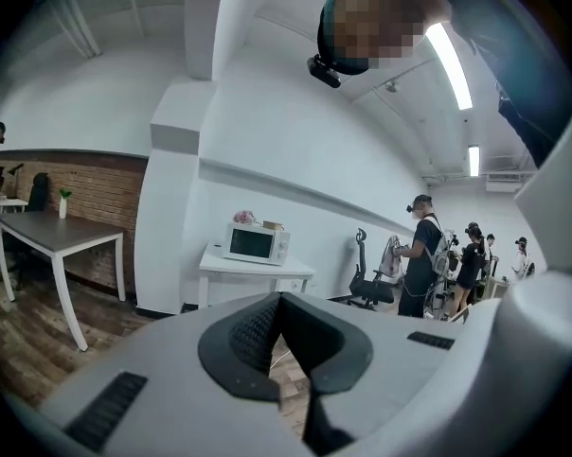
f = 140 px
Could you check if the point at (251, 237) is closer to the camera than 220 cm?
Yes.
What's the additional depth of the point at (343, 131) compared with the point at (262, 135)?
41.9 cm.
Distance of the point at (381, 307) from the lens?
198.5 cm.
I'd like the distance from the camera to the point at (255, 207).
138.6 cm.
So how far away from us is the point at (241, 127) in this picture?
109.0 cm.
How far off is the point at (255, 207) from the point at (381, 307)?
250.7 cm.
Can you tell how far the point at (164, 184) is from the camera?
87.1 cm.
